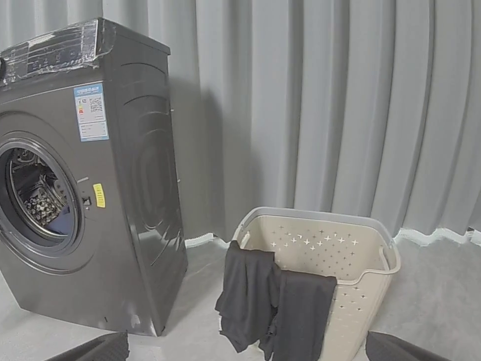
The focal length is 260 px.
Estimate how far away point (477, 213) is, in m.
1.120
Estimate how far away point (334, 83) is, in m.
0.918
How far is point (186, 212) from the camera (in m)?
1.150
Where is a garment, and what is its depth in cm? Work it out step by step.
Position in the image: (245, 302)
Edge pixels: (222, 293), (277, 304)
Apparent size = √((277 - 222)² + (304 - 293)²) = 56 px
Real size ≈ 12.6 cm
Depth = focal length × real size / apparent size = 260 × 12.6 / 56 = 58.5 cm
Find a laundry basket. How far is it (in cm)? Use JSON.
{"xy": [354, 249], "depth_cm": 72.6}
